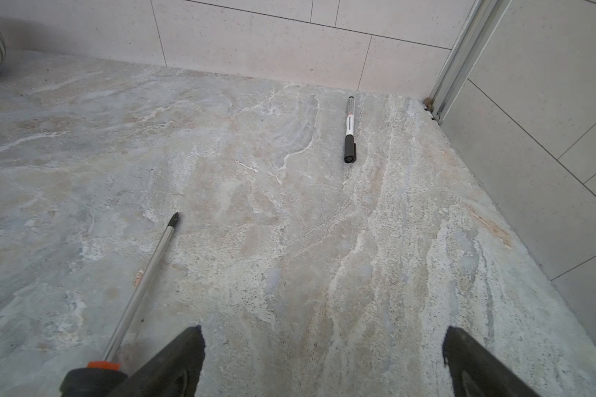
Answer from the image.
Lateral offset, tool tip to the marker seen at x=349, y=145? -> Right: 2.5 cm.
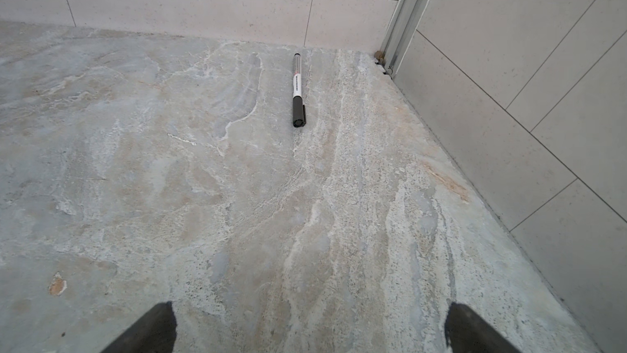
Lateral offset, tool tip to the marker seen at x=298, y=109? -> Left: 1.9 cm.
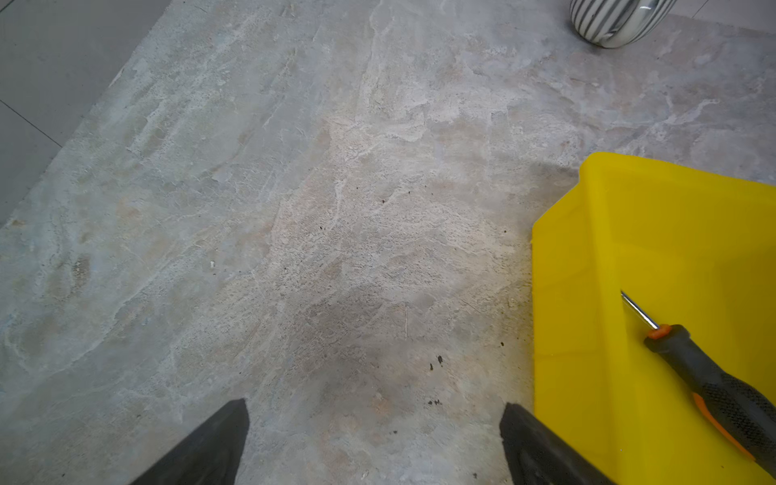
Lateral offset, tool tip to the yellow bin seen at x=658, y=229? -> Right: 20.7 cm.
